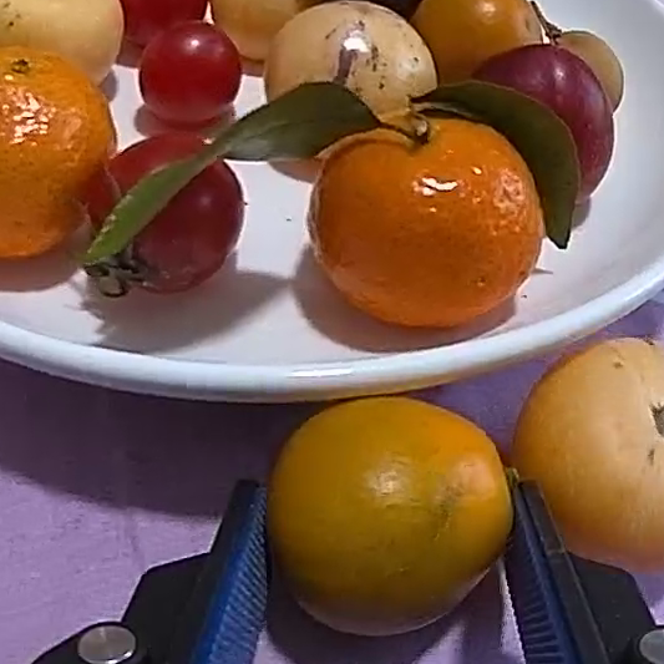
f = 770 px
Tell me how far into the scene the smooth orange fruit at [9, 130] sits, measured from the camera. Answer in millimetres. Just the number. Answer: 133
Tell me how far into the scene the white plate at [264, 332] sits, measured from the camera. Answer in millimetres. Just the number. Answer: 155
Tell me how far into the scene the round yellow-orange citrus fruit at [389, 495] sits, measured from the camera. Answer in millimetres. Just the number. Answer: 106
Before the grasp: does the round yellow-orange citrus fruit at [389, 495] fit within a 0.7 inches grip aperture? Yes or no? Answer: No.
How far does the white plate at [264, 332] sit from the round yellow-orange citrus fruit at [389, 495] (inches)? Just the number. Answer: 2.3
